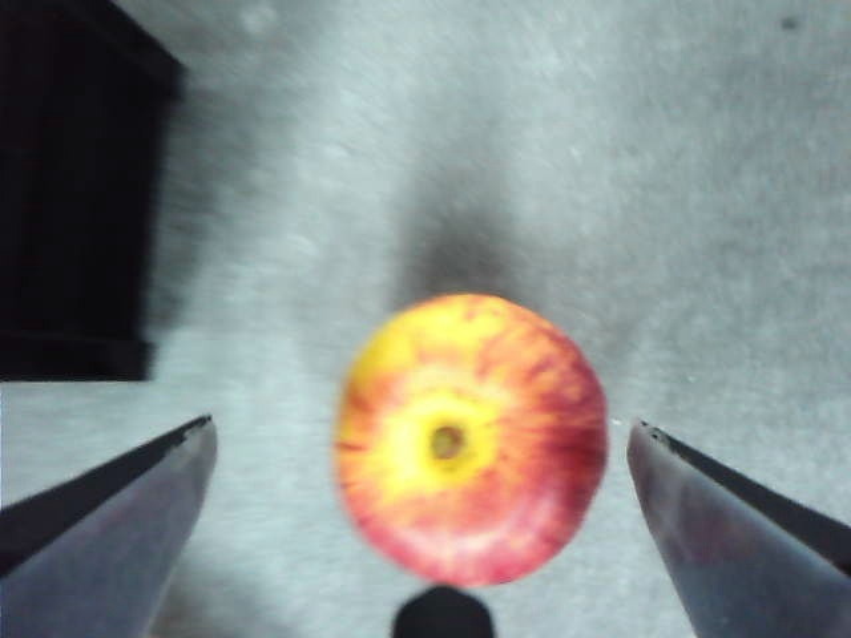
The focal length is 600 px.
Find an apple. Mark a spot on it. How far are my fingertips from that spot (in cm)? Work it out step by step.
Where the fingertips would meet: pixel (441, 460), depth ≈ 12.3 cm
Apple: pixel (468, 440), depth ≈ 13.9 cm
Forward = object depth - fingertip depth = 13.9 - 12.3 = 1.6 cm
Right of the fingertips ≈ 0.7 cm
Down from the fingertips ≈ -0.1 cm
Total distance = √(forward² + right² + down²) = √(1.6² + 0.7² + (-0.1)²) = 1.7 cm
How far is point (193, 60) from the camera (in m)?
0.231
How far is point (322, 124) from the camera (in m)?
0.220
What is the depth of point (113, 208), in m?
0.203
